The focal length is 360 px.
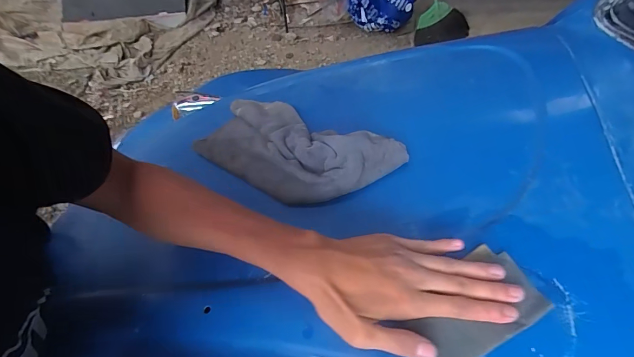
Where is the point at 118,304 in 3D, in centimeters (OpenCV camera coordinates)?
(-22.7, 14.4, 41.5)

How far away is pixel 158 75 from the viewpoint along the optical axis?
2.01m

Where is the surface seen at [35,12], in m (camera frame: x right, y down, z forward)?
(-1.716, -1.012, 2.217)

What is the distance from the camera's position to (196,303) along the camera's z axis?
1.258ft

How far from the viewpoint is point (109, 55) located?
2036mm

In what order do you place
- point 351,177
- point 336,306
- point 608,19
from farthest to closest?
point 608,19, point 351,177, point 336,306

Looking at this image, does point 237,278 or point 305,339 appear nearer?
point 305,339

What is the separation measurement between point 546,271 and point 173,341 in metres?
0.36

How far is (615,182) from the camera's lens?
0.37 m

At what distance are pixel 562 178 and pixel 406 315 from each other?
0.23 metres

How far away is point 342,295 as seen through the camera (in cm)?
30.7

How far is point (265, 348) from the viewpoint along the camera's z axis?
336 millimetres

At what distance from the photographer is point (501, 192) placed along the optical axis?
0.39 m

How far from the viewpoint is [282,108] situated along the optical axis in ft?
1.88

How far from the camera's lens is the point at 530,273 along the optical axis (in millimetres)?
326

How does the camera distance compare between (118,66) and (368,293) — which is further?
(118,66)

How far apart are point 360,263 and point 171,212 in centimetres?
19.8

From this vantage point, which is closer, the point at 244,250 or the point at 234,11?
the point at 244,250

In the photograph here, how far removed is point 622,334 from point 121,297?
485mm

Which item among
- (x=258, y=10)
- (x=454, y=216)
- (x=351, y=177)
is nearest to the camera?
(x=454, y=216)

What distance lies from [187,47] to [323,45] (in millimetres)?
808

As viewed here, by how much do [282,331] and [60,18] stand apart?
103.84 inches

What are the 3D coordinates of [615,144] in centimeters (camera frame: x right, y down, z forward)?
(33.4, -3.8, 40.7)
